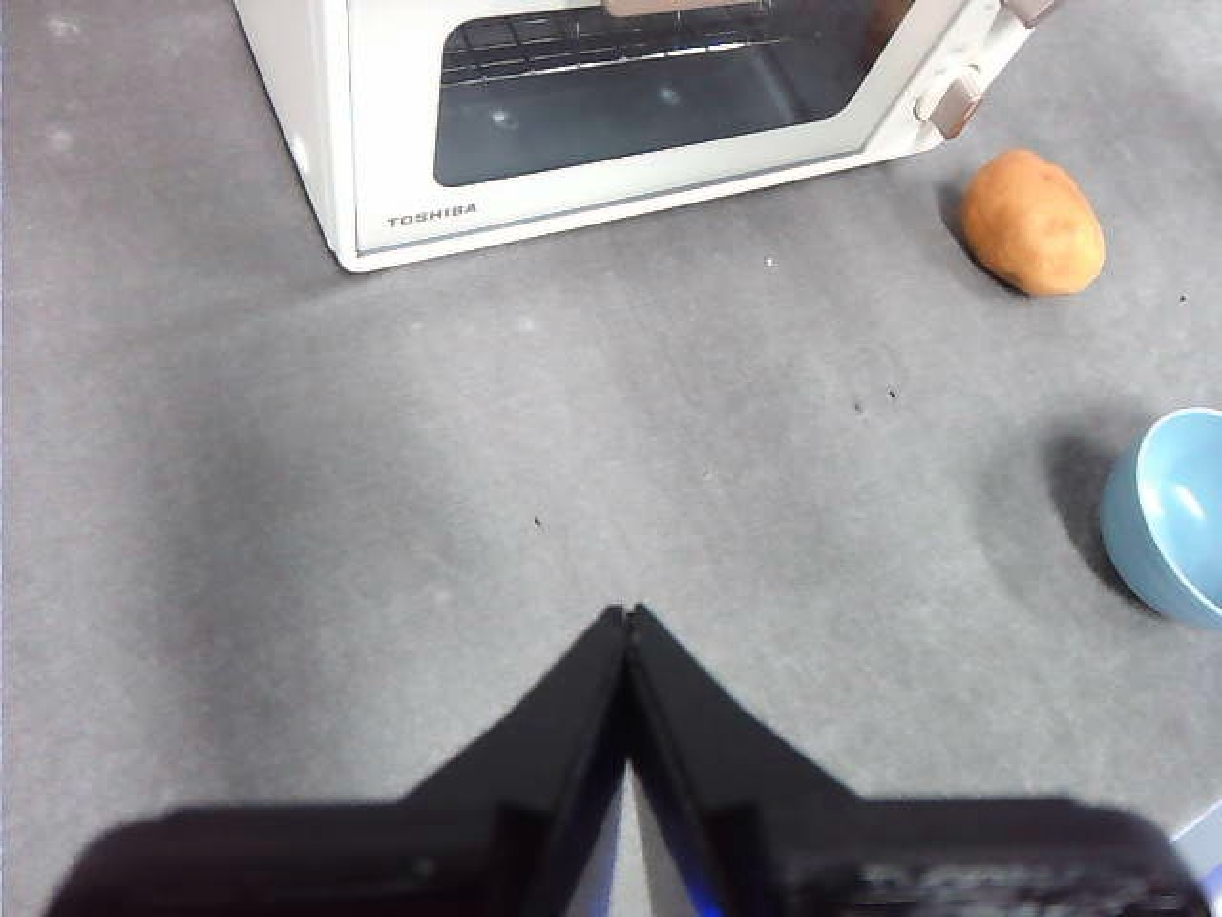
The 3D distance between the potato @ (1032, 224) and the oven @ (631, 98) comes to 0.24 metres.
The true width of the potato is 0.10 metres.
